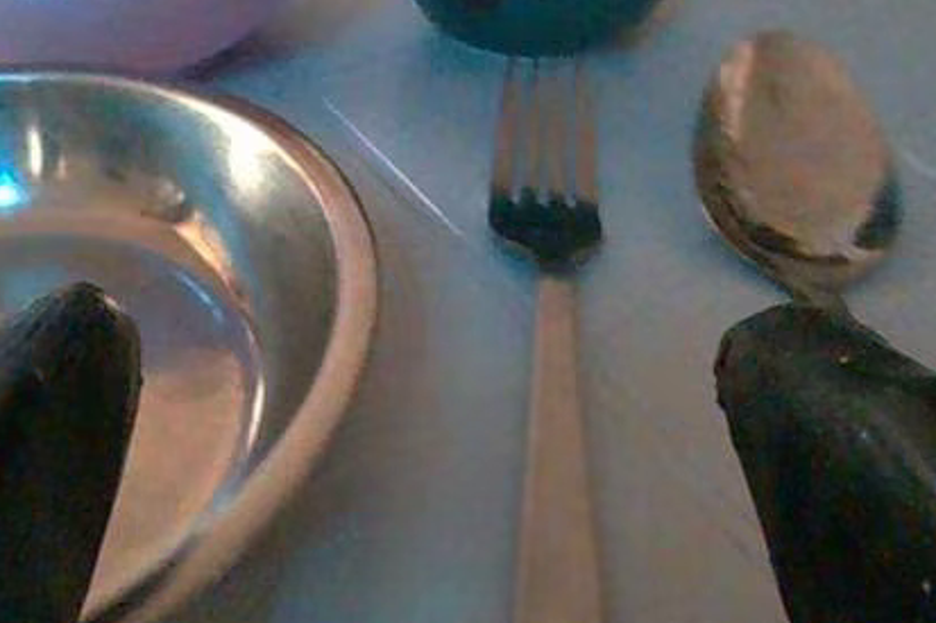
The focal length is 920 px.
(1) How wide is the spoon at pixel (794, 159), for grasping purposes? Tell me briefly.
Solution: 4.6 cm wide.
